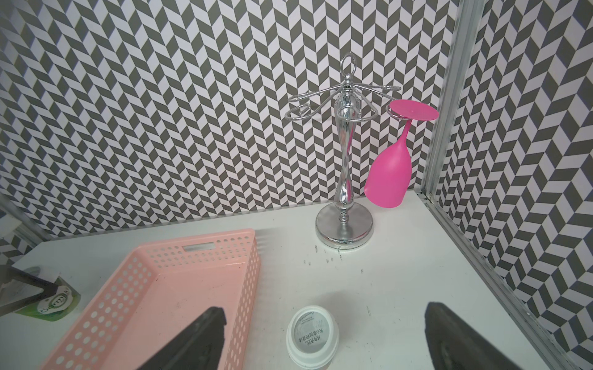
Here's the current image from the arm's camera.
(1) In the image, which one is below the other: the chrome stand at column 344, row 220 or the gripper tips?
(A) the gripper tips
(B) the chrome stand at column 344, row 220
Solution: (A) the gripper tips
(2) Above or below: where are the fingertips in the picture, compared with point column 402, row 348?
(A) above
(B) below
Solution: (A) above
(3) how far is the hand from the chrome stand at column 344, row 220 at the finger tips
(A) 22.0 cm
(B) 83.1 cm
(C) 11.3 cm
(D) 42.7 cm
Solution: (D) 42.7 cm
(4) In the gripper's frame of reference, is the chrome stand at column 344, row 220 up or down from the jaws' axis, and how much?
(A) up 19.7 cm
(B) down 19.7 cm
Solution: (B) down 19.7 cm
